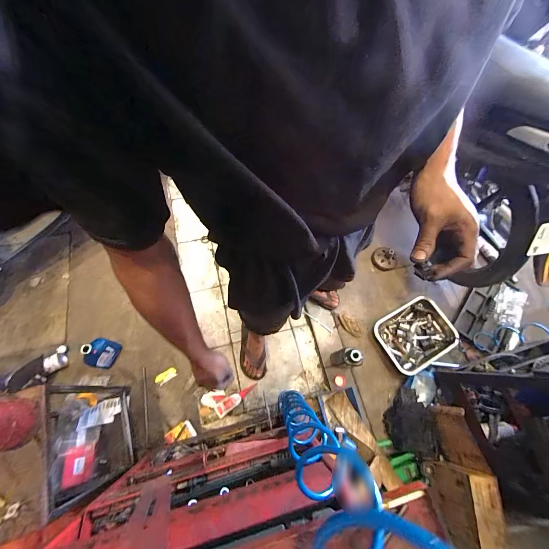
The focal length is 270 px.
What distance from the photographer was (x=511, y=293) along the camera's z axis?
4.290 ft

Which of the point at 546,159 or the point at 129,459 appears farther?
the point at 129,459

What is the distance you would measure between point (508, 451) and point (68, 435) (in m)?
1.625

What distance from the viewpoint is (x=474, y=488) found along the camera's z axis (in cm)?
80.8

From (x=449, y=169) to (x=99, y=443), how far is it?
4.695 feet

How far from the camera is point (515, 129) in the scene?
862 millimetres

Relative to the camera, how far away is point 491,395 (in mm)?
1023

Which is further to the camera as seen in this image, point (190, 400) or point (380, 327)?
point (380, 327)

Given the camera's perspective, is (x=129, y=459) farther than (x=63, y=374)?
No

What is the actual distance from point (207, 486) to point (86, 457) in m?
0.795

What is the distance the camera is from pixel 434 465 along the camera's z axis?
940mm

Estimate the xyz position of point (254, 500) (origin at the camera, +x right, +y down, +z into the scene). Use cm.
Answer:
(-3.3, 36.8, 43.4)

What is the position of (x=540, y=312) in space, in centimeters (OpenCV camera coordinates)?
(126.1, 18.0, 126.3)

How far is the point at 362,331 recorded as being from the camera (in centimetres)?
126.4

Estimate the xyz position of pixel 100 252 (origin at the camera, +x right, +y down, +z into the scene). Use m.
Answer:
(-0.892, -0.111, 1.365)

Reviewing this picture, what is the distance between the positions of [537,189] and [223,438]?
4.470 ft

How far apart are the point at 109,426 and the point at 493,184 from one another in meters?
1.806

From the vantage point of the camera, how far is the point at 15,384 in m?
1.106

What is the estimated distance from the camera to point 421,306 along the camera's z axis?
1273 millimetres

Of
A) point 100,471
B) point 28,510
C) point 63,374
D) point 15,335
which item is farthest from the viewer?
point 15,335

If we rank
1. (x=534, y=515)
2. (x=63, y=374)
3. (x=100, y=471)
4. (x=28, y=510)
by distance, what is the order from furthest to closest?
(x=63, y=374) → (x=100, y=471) → (x=534, y=515) → (x=28, y=510)

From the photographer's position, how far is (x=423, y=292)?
1323mm

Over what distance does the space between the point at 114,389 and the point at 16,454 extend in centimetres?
42.0
